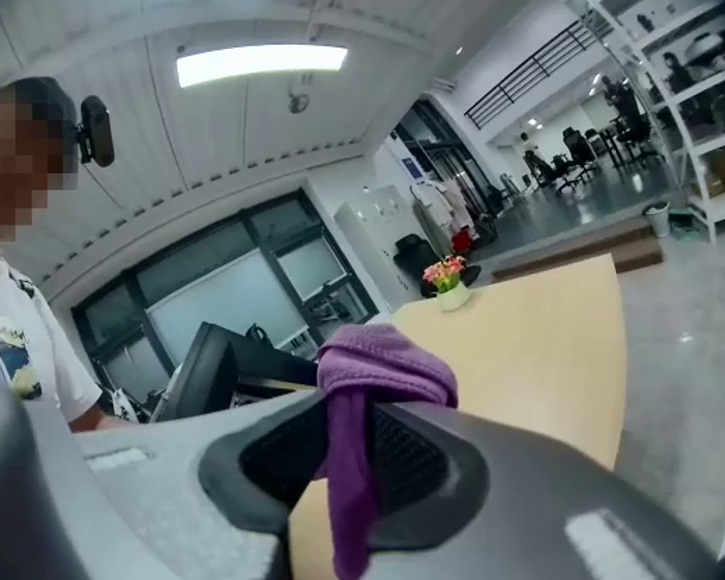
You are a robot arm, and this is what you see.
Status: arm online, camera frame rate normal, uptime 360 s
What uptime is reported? The reported uptime is 360 s.
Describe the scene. A gripper holds a purple cloth near a light wooden table with a small pot of flowers on it. A person in a white T-shirt stands at the left beside a dark monitor. Behind them is a bright indoor workspace with large windows, hanging clothes, office chairs and white shelves.
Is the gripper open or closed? Closed on a purple cloth
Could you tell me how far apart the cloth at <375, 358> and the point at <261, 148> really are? 272 centimetres.
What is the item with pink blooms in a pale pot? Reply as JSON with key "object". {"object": "potted flowers"}
